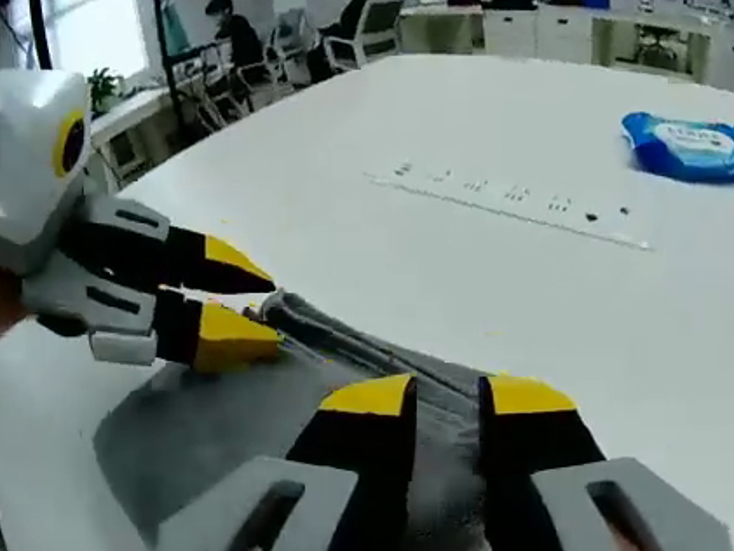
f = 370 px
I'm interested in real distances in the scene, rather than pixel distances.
Going straight from the spot at pixel (466, 37) to the spot at pixel (440, 515) covers 3.80 meters.
The depth of the spot at pixel (440, 515) is 0.13 meters.
The spot at pixel (618, 375) has a depth from the camera of 0.16 meters.
Looking through the camera, the spot at pixel (459, 276) is about 0.25 meters away.
Comparing the spot at pixel (415, 267) with the spot at pixel (150, 47), the object at greater depth is the spot at pixel (150, 47).
The straight-line distance between the spot at pixel (618, 375) and the spot at pixel (459, 276) is 0.13 meters.
